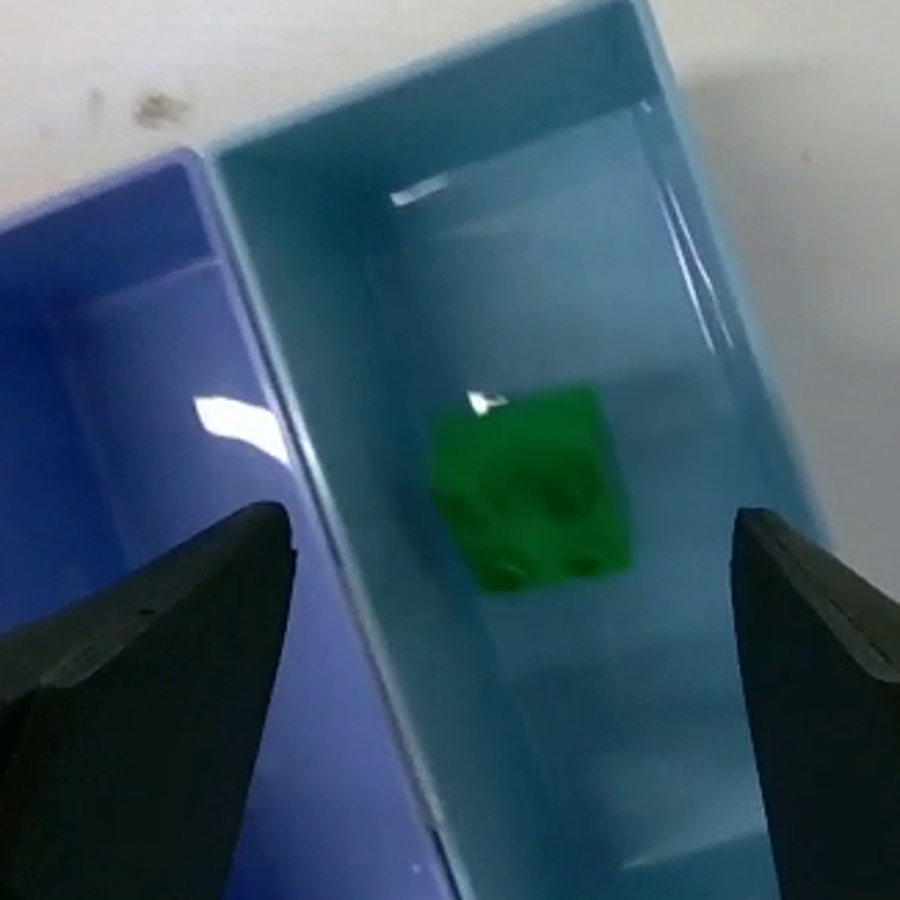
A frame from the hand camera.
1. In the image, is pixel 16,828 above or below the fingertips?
below
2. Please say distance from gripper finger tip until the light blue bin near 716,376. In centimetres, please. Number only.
9.5
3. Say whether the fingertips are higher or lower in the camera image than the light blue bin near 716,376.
lower
